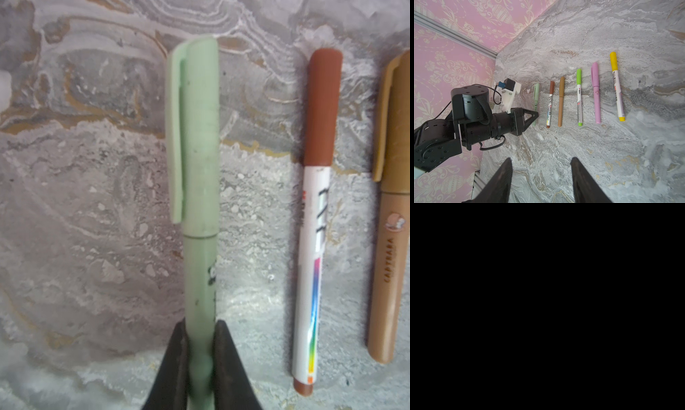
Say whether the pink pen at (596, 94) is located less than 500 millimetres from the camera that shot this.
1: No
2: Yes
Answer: 2
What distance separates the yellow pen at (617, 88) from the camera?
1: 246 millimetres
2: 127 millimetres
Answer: 1
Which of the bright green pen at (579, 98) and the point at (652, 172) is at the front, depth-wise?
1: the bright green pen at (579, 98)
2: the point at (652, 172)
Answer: 2
